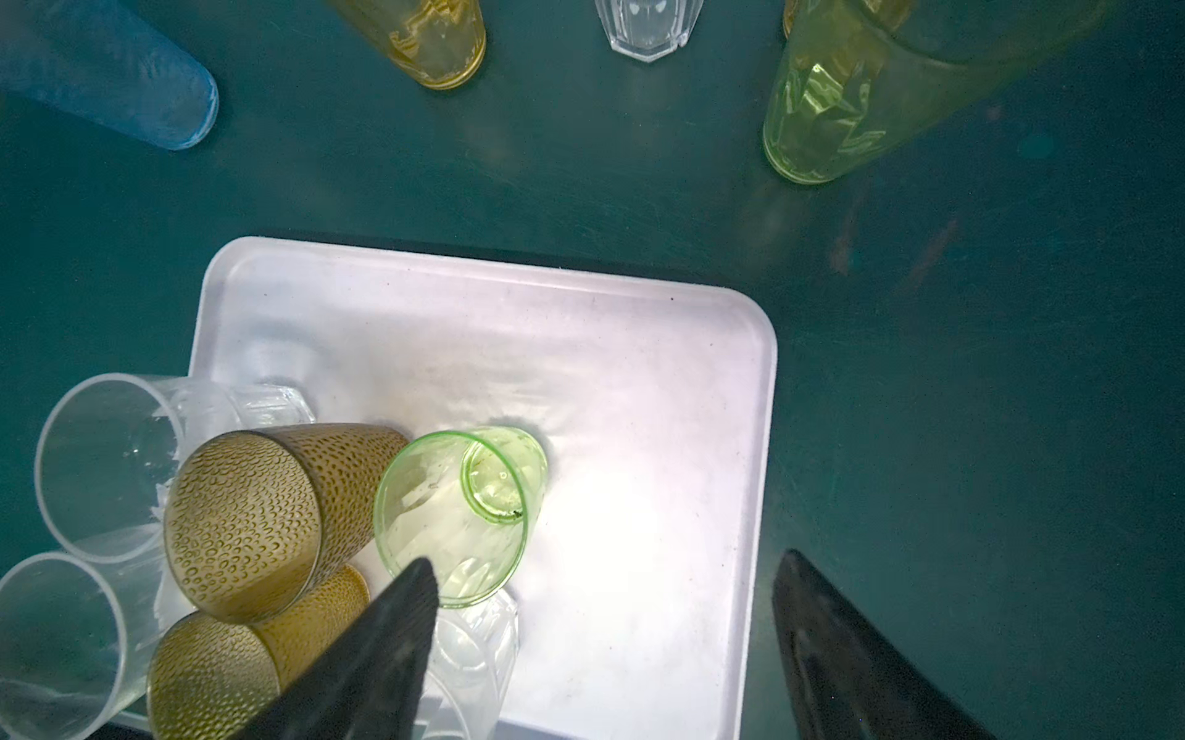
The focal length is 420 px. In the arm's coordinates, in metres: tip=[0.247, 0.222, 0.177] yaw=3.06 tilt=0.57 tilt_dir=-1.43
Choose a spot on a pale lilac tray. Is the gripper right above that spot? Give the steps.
Pale lilac tray: pixel (640, 417)
Spot straight below the gripper: (627, 452)
Offset right in the picture ≈ 0.008 m
Offset up in the picture ≈ 0.020 m
Picture right, in the arm's axes = (cos(yaw), sin(yaw)) = (cos(3.06), sin(3.06)) = (-0.997, 0.082)
Picture up, in the arm's axes = (-sin(yaw), cos(yaw)) = (-0.082, -0.997)
Move = offset right × picture right + offset up × picture up = 0.008 × (-0.997, 0.082) + 0.020 × (-0.082, -0.997) = (-0.010, -0.019) m
Goal = tip + move = (0.247, 0.222) + (-0.010, -0.019) = (0.237, 0.203) m
Distance to move = √((-0.010)² + (-0.019)²) = 0.021 m
Lined up (within 0.02 m)? 0.021 ≥ 0.02, so no
